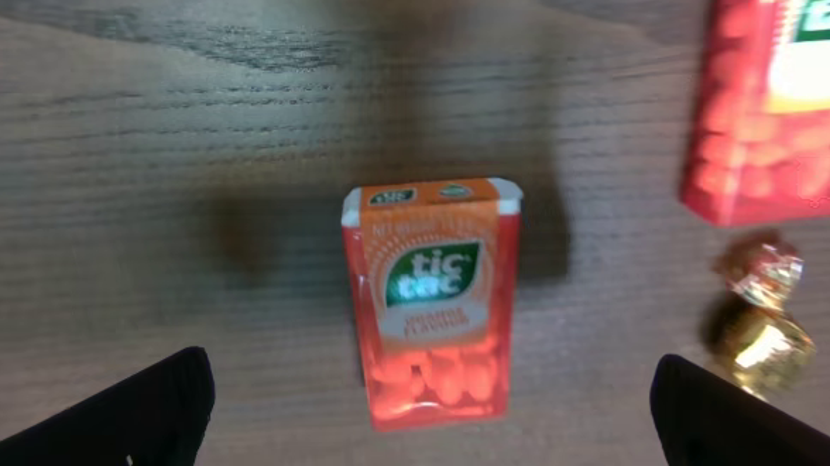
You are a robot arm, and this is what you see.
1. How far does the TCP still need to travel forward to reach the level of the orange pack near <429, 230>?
About 0.016 meters.
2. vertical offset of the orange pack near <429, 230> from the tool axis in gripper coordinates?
0.028 meters up.
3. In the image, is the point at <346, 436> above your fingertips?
No.
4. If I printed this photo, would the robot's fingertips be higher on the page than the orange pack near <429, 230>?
No.
